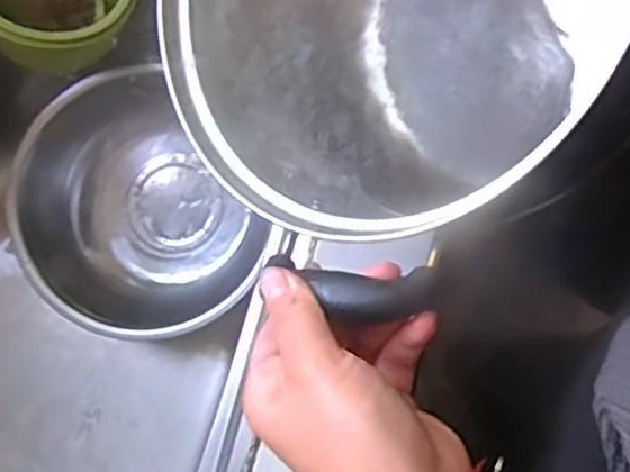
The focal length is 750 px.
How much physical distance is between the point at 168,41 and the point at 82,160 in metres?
0.28

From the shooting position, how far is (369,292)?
0.991 ft

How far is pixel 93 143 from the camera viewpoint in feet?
2.19

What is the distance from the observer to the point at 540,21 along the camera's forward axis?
0.44 metres

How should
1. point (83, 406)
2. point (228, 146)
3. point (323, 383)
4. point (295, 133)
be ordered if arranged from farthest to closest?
point (83, 406) → point (295, 133) → point (228, 146) → point (323, 383)

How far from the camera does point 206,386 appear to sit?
0.70 metres

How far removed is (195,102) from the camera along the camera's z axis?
404 mm

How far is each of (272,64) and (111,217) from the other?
325 mm

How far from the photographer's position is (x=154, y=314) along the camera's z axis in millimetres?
679

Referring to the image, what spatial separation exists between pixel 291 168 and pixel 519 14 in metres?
0.17

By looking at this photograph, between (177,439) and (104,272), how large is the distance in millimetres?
161

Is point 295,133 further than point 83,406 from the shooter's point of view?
No

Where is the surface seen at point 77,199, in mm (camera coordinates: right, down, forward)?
(-197, -32, 664)

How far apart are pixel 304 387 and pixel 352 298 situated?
0.150 feet

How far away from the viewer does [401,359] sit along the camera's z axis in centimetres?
31.9

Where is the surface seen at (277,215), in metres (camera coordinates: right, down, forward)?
(-0.016, -0.010, 0.358)

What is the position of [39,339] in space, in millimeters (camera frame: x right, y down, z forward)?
(-250, 94, 739)

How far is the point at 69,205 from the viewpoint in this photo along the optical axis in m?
0.66

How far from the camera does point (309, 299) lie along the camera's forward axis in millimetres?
305

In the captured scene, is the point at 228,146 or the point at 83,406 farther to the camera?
the point at 83,406

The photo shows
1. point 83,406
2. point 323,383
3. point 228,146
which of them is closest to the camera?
point 323,383

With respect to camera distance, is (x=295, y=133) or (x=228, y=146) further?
(x=295, y=133)

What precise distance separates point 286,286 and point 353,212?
0.359 feet
